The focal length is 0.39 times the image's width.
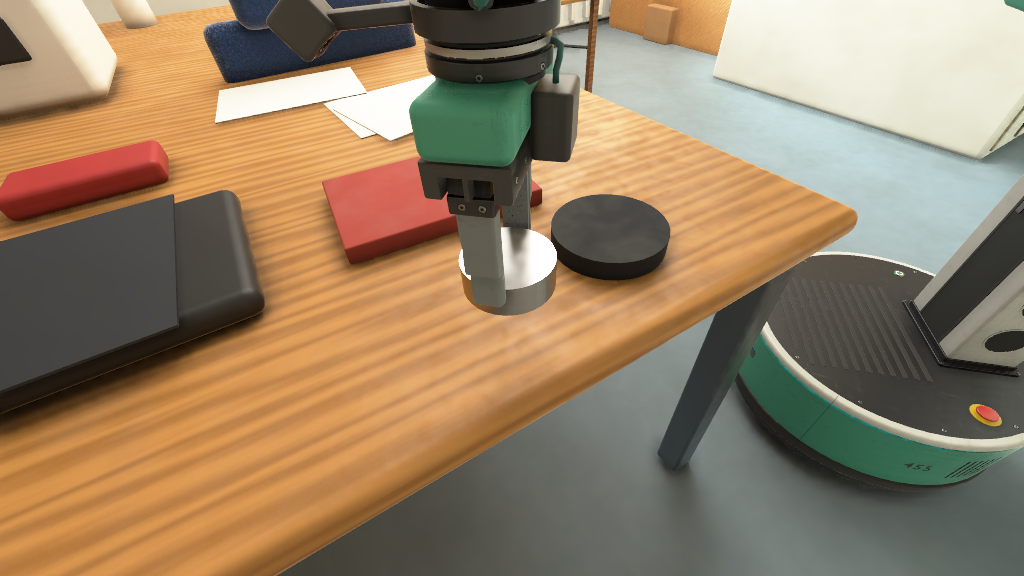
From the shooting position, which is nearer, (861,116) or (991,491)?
(991,491)

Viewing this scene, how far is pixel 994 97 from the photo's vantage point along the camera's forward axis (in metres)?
1.878

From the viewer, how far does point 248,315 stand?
1.427 feet

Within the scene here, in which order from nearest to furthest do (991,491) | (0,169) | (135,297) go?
(135,297)
(0,169)
(991,491)

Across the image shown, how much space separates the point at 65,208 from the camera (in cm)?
62.1

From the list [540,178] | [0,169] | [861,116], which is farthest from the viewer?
[861,116]

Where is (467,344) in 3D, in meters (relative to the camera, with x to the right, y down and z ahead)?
(-0.043, 0.054, 0.407)

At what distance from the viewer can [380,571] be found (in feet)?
2.993

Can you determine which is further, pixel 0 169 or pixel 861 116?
pixel 861 116

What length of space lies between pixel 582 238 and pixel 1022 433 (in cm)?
98.8

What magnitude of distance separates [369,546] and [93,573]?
77.4cm

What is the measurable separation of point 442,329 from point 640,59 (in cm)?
363.5

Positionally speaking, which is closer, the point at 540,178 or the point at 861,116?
the point at 540,178

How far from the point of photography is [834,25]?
2.265m

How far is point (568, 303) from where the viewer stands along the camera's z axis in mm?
440

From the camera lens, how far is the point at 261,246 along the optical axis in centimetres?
53.7

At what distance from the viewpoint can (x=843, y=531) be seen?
36.47 inches

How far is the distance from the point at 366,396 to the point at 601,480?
832mm

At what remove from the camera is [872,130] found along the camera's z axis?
2.291 meters

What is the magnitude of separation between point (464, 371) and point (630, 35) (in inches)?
172.10

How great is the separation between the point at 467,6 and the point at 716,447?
3.837 feet

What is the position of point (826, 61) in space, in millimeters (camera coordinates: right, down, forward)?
(1753, -1263, 2359)

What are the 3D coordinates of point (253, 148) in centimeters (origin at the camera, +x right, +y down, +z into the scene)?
(-45.8, -24.7, 74.9)
